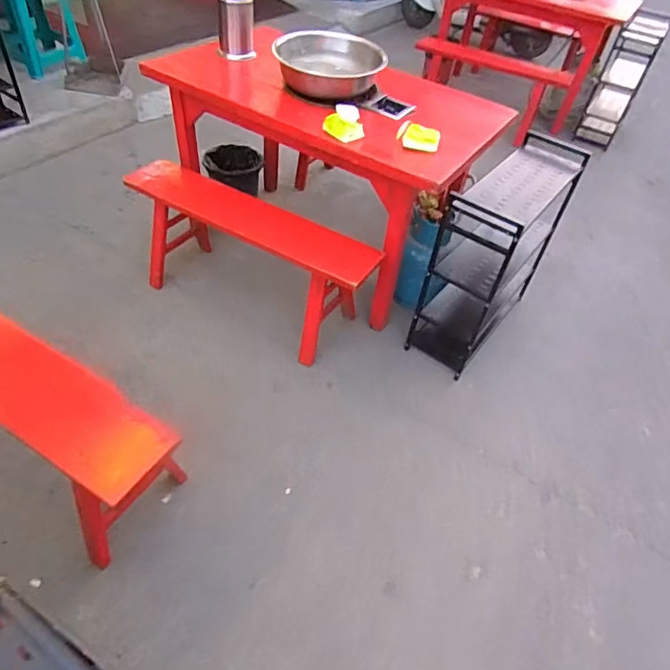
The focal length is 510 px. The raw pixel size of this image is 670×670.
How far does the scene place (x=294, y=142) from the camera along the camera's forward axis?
1637mm

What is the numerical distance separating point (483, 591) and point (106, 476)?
38.39 inches

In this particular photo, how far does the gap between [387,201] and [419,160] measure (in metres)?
0.146

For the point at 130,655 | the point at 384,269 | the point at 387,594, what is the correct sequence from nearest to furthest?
the point at 130,655
the point at 387,594
the point at 384,269

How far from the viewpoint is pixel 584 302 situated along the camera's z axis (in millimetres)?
2247

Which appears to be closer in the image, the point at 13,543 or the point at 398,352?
the point at 13,543

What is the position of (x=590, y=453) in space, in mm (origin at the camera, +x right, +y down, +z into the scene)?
(815, 379, 1612)

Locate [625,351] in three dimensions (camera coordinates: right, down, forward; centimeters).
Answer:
(113.0, 6.5, 196.7)

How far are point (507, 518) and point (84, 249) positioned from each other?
1.870 metres

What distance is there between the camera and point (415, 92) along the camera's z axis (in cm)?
172.9

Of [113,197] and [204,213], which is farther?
[113,197]

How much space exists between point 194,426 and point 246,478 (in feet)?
0.807

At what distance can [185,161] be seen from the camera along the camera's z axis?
1.920 m

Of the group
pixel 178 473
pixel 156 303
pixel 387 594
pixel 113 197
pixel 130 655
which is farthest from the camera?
pixel 113 197

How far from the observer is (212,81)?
1918 mm

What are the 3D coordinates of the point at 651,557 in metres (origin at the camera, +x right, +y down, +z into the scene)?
(0.884, 0.622, 1.413)

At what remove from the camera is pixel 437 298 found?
5.948ft

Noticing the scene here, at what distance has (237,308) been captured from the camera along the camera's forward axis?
6.317 ft

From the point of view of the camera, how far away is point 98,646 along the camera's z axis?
3.765ft

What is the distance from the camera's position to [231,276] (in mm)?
2020

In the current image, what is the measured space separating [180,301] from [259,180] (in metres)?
0.793

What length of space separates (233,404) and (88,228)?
3.688 feet

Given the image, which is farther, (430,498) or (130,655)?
(430,498)
